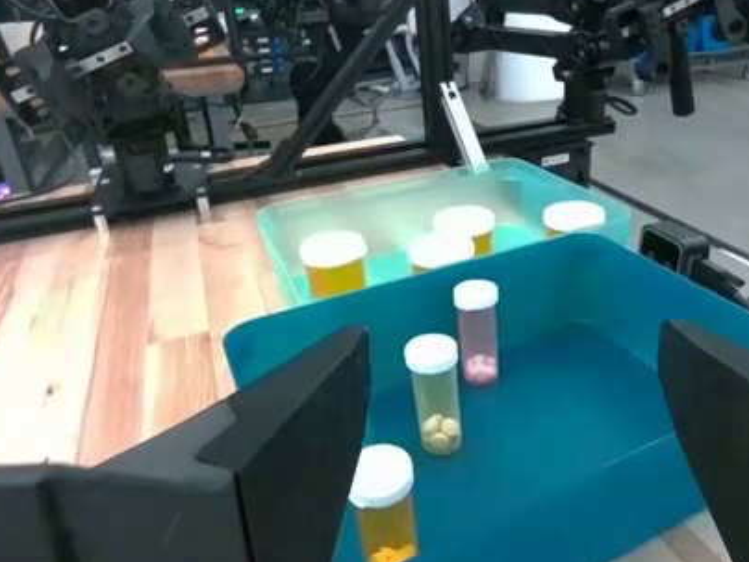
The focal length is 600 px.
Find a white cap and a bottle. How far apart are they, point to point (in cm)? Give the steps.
White cap: pixel (382, 481), depth ≈ 22.6 cm
Bottle: pixel (432, 349), depth ≈ 30.2 cm
Gap in the image plane ≈ 4.0 cm
Depth gap = 30.2 − 22.6 = 7.6 cm
Straight-line distance = √(gap in the image plane² + depth gap²) = √(4.0² + 7.6²) = 8.6 cm
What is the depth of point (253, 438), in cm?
6.4
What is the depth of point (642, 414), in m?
0.34
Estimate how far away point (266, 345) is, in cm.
33.9
